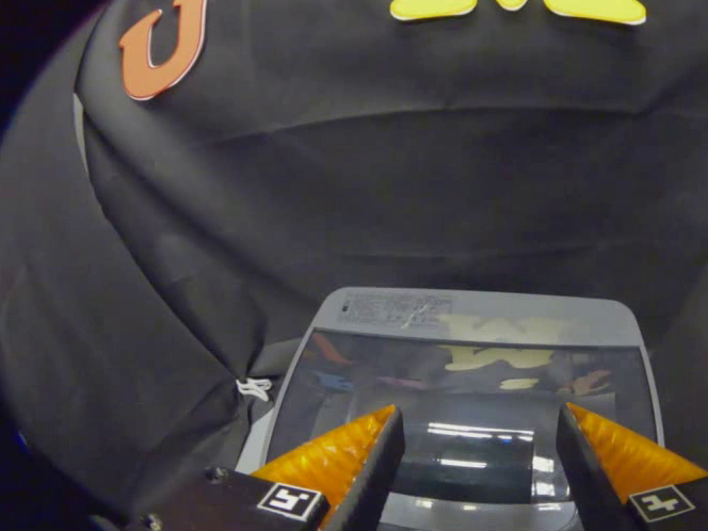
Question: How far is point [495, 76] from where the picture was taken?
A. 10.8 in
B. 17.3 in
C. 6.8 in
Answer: A. 10.8 in

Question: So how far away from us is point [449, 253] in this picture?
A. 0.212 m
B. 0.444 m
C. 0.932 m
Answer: B. 0.444 m

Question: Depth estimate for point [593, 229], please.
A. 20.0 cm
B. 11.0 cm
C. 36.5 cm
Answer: C. 36.5 cm

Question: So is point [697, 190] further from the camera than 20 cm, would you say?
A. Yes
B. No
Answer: A. Yes

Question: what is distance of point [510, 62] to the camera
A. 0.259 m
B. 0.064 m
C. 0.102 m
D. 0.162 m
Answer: A. 0.259 m

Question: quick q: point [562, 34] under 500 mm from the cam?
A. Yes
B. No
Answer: A. Yes

